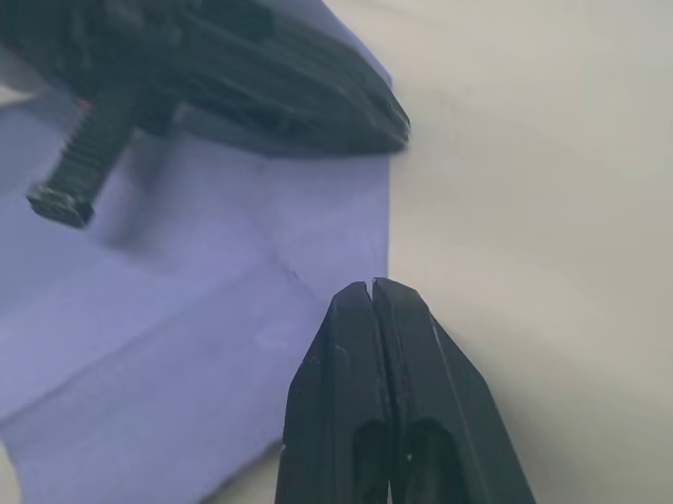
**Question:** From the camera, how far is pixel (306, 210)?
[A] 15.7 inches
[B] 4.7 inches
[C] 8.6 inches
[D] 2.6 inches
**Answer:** [B]

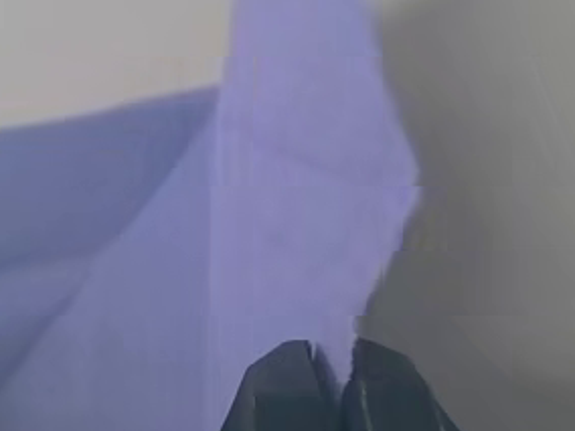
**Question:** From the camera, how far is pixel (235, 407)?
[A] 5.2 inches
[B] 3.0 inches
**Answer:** [B]

